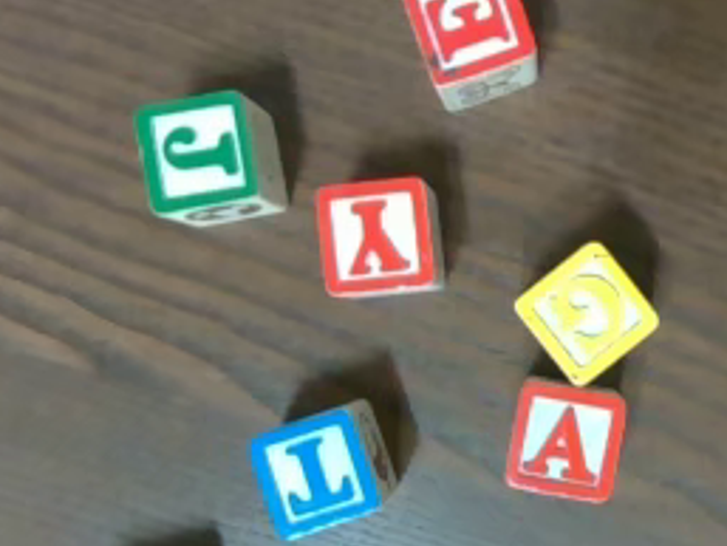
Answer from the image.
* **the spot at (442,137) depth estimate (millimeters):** 290
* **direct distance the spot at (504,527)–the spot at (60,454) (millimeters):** 140
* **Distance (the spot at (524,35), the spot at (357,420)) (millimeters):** 117
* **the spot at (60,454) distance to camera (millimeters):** 309
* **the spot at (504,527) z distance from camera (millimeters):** 280
